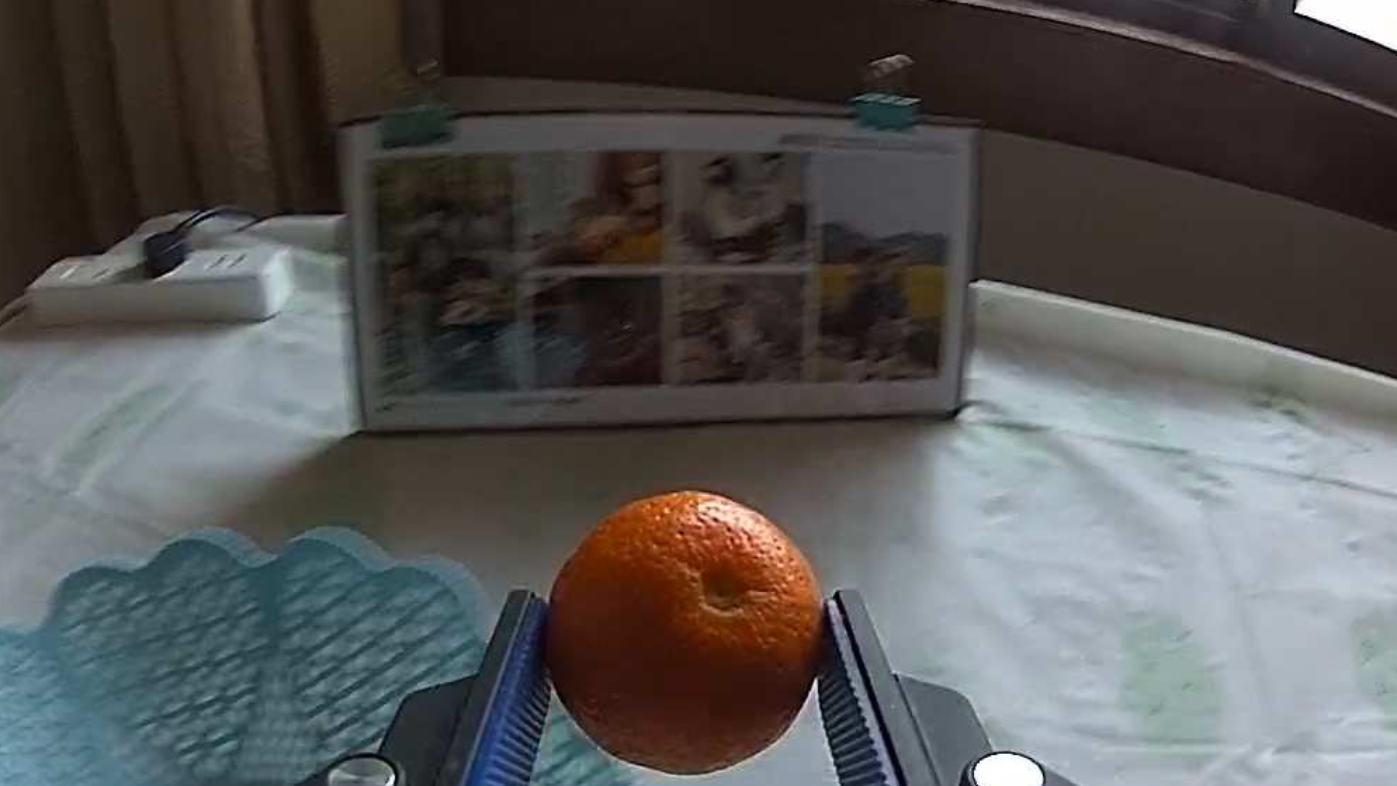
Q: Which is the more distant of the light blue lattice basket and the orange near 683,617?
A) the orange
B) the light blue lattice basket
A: B
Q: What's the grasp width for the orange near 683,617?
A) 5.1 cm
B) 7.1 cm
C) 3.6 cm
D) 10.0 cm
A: C
